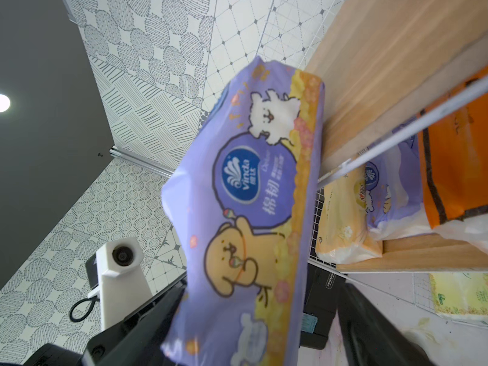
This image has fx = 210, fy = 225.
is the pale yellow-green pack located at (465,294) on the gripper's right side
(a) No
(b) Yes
b
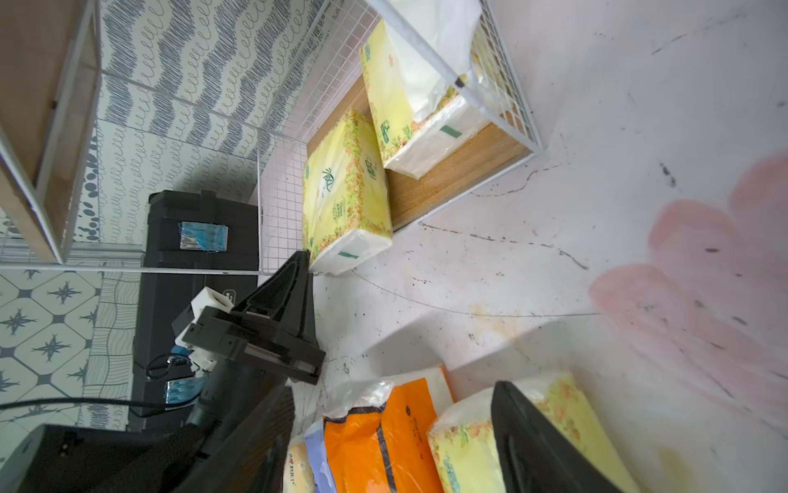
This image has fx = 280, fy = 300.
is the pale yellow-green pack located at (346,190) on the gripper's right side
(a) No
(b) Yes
a
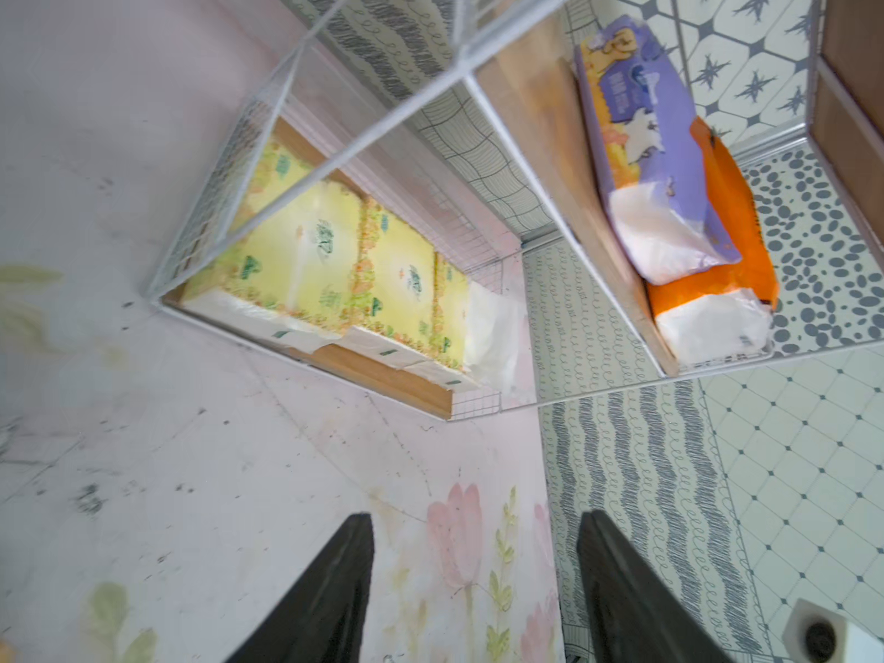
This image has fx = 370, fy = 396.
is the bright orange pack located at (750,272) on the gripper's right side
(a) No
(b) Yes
b
